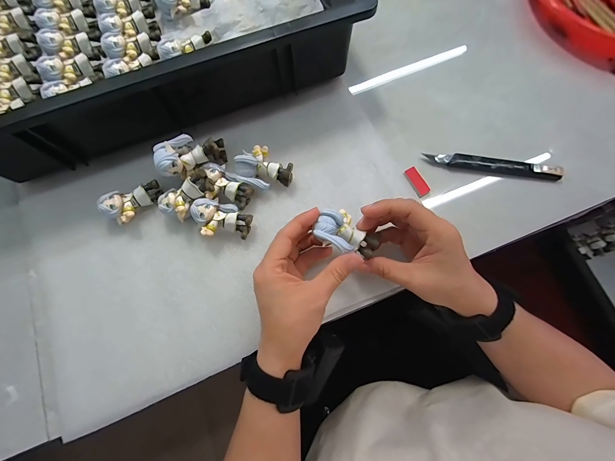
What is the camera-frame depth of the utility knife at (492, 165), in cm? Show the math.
Edges: (423, 156), (563, 175)
Actual span across the line of sight ≈ 15.9 cm
Apparent span = sqrt((563 - 423)^2 + (175 - 156)^2) = 141 px
Focal length ≈ 280 px
Depth = focal length * actual span / apparent span = 280 * 15.9 / 141 = 31.6 cm
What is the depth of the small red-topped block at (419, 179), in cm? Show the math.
Edges: (408, 168), (426, 195)
Actual span across the line of sight ≈ 3.6 cm
Apparent span = sqrt((426 - 408)^2 + (195 - 168)^2) = 32 px
Depth = focal length * actual span / apparent span = 280 * 3.6 / 32 = 31.5 cm
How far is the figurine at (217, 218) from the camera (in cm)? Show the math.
Edges: (190, 212), (251, 225)
Actual span across the line of sight ≈ 6.6 cm
Apparent span = sqrt((251 - 190)^2 + (225 - 212)^2) = 62 px
Depth = focal length * actual span / apparent span = 280 * 6.6 / 62 = 29.8 cm
